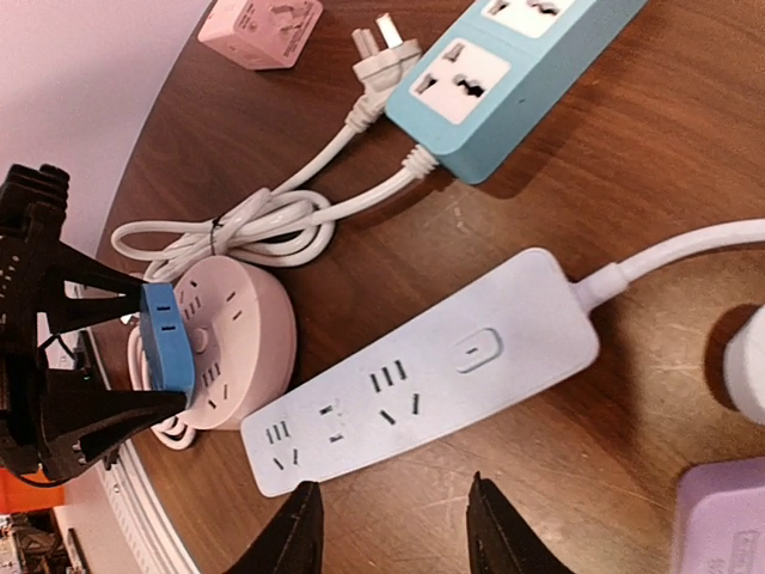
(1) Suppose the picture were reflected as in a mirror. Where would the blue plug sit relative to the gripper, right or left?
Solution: right
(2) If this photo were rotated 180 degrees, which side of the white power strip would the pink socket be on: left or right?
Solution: right
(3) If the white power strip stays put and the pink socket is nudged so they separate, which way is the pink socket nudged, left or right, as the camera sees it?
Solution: left
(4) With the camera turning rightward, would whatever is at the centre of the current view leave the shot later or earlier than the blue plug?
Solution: later
